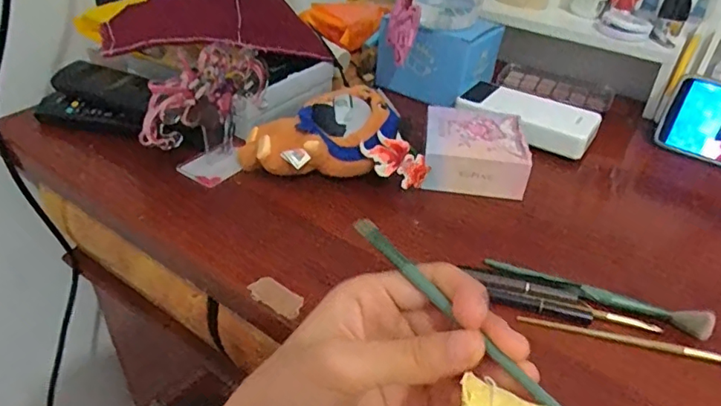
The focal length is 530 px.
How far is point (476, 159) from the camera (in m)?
0.494
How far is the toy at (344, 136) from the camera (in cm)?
48.6
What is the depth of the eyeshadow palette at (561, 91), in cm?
67.6
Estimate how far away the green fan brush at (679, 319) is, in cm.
39.2
